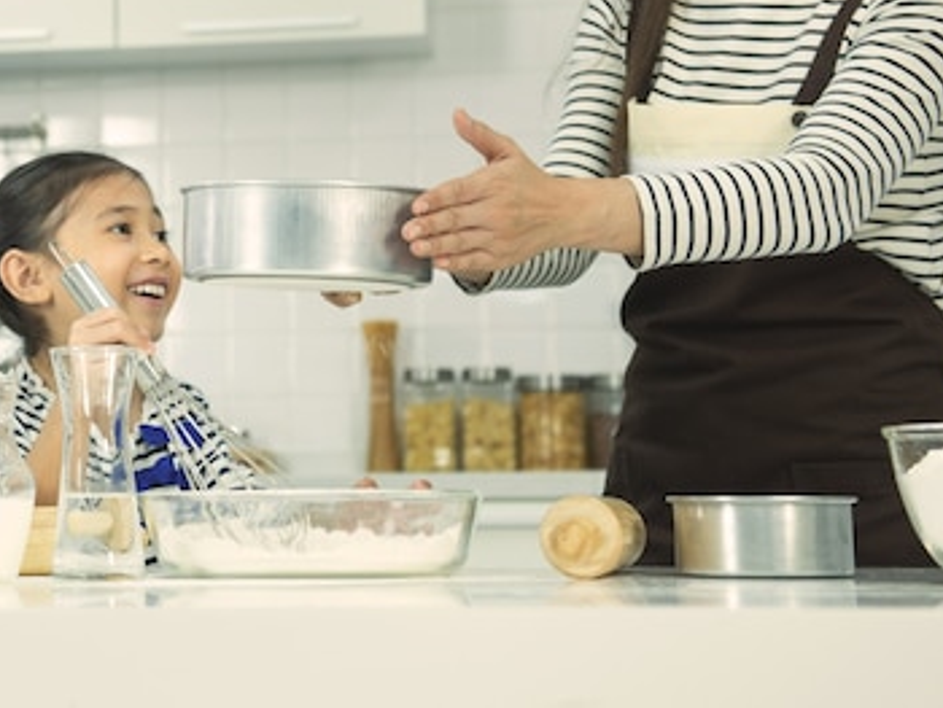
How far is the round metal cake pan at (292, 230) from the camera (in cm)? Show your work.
Edges: (181, 261), (429, 262)
Actual size ≈ 17.4 cm
Size in pixels = sqrt((429 - 181)^2 + (262 - 261)^2) = 248 px
Focal length ≈ 2220 px
Depth = focal length * actual size / size in pixels = 2220 * 17.4 / 248 = 155.8 cm
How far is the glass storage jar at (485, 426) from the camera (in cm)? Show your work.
Edges: (489, 368), (489, 471)
Actual size ≈ 17.0 cm
Size in pixels = 471 - 368 = 103 px
Depth = focal length * actual size / size in pixels = 2220 * 17.0 / 103 = 366.4 cm
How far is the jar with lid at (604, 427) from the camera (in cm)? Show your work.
Edges: (606, 374), (599, 468)
Actual size ≈ 15.7 cm
Size in pixels = sqrt((606 - 599)^2 + (468 - 374)^2) = 94 px
Depth = focal length * actual size / size in pixels = 2220 * 15.7 / 94 = 370.8 cm
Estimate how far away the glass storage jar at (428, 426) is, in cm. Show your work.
Edges: (427, 369), (429, 472)
Actual size ≈ 16.9 cm
Size in pixels = sqrt((429 - 427)^2 + (472 - 369)^2) = 103 px
Depth = focal length * actual size / size in pixels = 2220 * 16.9 / 103 = 364.3 cm
